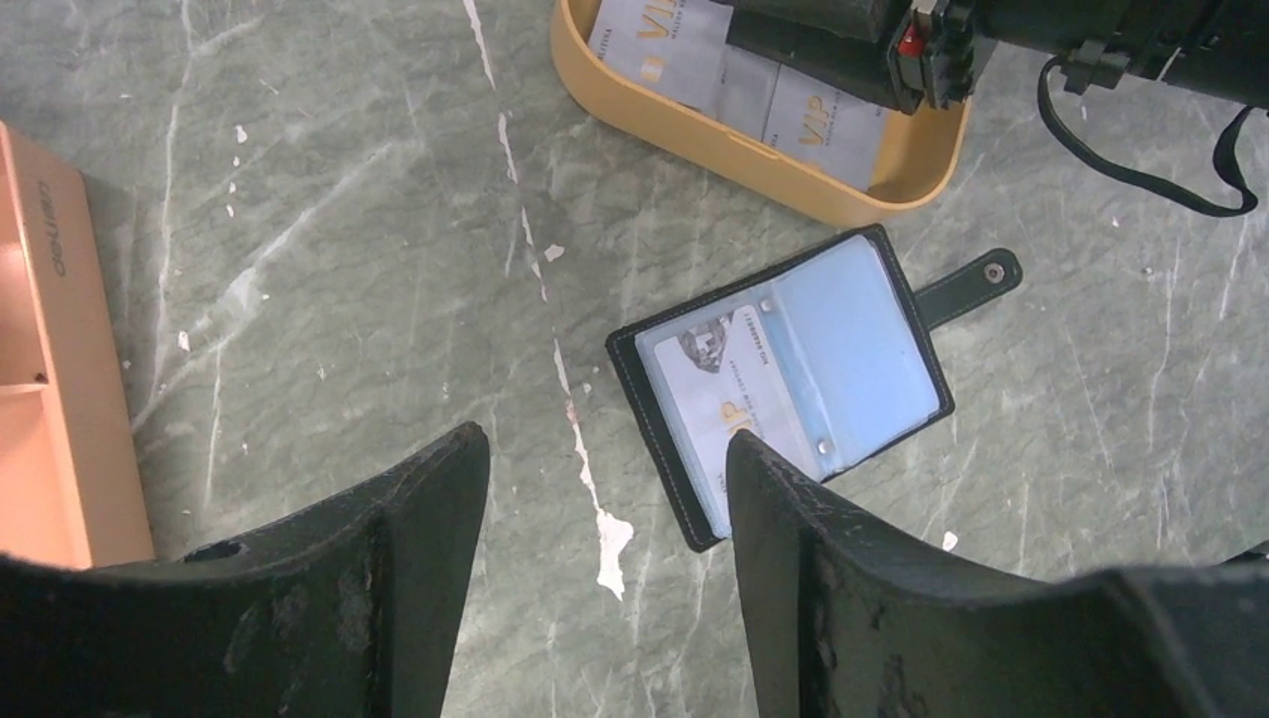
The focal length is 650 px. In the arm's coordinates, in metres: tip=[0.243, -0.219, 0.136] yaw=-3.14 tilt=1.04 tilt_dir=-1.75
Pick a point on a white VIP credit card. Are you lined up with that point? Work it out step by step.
White VIP credit card: pixel (725, 380)
Where the gripper would land if lowered straight down: (525, 439)
Error right in the picture ≈ 0.085 m
Error up in the picture ≈ 0.027 m
Picture right, in the arm's axes = (cos(yaw), sin(yaw)) = (cos(-3.14), sin(-3.14)) = (-1.000, -0.002)
Picture up, in the arm's axes = (-sin(yaw), cos(yaw)) = (0.002, -1.000)
Move = error right × picture right + error up × picture up = 0.085 × (-1.000, -0.002) + 0.027 × (0.002, -1.000) = (-0.085, -0.027) m
New position = tip + move = (0.243, -0.219) + (-0.085, -0.027) = (0.158, -0.246) m
Length of the move = √((-0.085)² + (-0.027)²) = 0.089 m
Lined up (within 0.02 m)? 0.089 ≥ 0.02, so no
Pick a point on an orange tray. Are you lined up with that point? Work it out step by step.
Orange tray: pixel (72, 504)
Where the gripper would land if lowered straight down: (525, 439)
Error right in the picture ≈ -0.140 m
Error up in the picture ≈ -0.022 m
Picture right, in the arm's axes = (cos(yaw), sin(yaw)) = (cos(-3.14), sin(-3.14)) = (-1.000, -0.002)
Picture up, in the arm's axes = (-sin(yaw), cos(yaw)) = (0.002, -1.000)
Move = error right × picture right + error up × picture up = -0.140 × (-1.000, -0.002) + (-0.022) × (0.002, -1.000) = (0.140, 0.022) m
New position = tip + move = (0.243, -0.219) + (0.140, 0.022) = (0.383, -0.197) m
Length of the move = √(0.140² + 0.022²) = 0.142 m
Lined up (within 0.02 m)? 0.142 ≥ 0.02, so no
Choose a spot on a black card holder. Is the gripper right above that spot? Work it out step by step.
Black card holder: pixel (931, 305)
Where the gripper would land if lowered straight down: (525, 439)
Error right in the picture ≈ 0.206 m
Error up in the picture ≈ 0.072 m
Picture right, in the arm's axes = (cos(yaw), sin(yaw)) = (cos(-3.14), sin(-3.14)) = (-1.000, -0.002)
Picture up, in the arm's axes = (-sin(yaw), cos(yaw)) = (0.002, -1.000)
Move = error right × picture right + error up × picture up = 0.206 × (-1.000, -0.002) + 0.072 × (0.002, -1.000) = (-0.206, -0.072) m
New position = tip + move = (0.243, -0.219) + (-0.206, -0.072) = (0.037, -0.291) m
Length of the move = √((-0.206)² + (-0.072)²) = 0.218 m
Lined up (within 0.02 m)? 0.218 ≥ 0.02, so no
